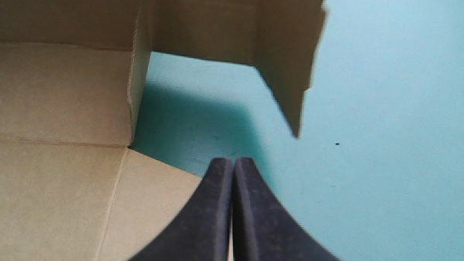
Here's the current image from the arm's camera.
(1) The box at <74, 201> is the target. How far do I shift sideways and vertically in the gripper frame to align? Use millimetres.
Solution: To center the box at <74, 201> on the tool axis, the gripper moves 123 millimetres to the left and 118 millimetres down.
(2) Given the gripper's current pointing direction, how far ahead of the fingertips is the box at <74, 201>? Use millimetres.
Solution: The gripper's remaining advance to be level with the box at <74, 201> is 145 millimetres.
